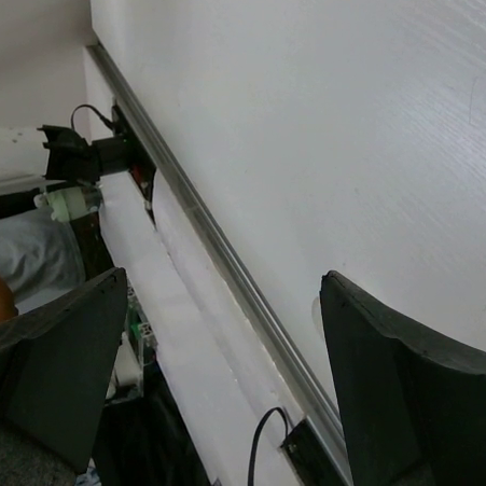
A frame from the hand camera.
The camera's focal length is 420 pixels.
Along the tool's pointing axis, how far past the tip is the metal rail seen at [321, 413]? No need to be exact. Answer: 4cm
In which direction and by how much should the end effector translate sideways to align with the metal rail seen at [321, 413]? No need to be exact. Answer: Right 9cm
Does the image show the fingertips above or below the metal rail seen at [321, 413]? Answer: Above
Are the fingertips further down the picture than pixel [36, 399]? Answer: No
